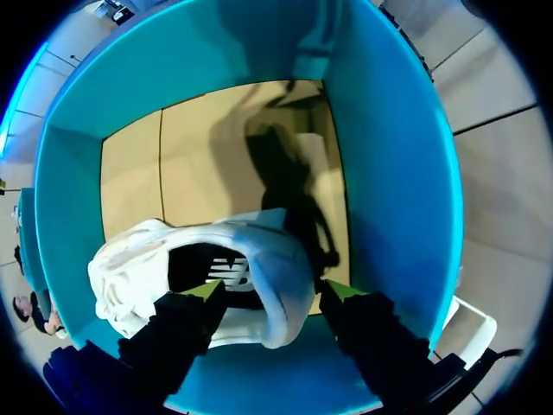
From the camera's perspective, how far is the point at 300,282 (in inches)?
3.43

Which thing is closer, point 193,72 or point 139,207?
point 193,72

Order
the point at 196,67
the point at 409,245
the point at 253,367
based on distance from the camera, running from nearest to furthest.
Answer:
the point at 409,245 < the point at 253,367 < the point at 196,67

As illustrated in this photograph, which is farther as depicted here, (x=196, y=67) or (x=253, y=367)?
(x=196, y=67)

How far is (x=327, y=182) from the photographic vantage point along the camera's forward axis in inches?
7.24

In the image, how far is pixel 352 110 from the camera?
12.8 cm

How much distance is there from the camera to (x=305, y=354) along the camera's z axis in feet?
0.407

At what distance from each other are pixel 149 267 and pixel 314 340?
157 millimetres

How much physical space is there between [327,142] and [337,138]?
1.3 cm

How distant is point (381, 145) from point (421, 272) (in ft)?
0.270

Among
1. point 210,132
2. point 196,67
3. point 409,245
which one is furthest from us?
point 210,132

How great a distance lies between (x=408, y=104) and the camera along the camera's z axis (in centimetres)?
6.2

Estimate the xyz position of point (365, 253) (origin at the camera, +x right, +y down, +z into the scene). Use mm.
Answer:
(82, 38, 147)

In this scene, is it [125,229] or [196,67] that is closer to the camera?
[196,67]

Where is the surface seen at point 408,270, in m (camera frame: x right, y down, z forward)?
(0.079, 0.034, 0.083)

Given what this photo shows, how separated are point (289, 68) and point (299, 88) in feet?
0.097

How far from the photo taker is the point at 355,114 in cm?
12.5

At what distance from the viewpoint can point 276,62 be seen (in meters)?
0.147

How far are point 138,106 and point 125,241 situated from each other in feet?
0.567

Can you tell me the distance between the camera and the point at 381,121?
93mm

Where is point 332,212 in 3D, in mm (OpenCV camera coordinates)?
(60, 1, 184)

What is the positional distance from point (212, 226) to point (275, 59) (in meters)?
0.175

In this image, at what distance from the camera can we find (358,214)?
0.520 feet
